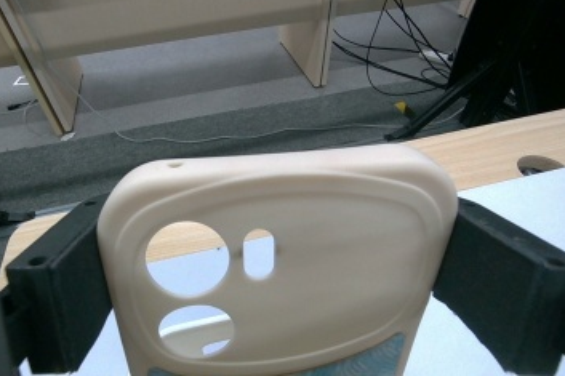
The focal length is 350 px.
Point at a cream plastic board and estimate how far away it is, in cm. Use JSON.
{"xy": [354, 205], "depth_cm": 7.6}
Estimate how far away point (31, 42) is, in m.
1.270
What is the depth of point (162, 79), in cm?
185.4
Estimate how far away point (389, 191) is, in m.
0.076
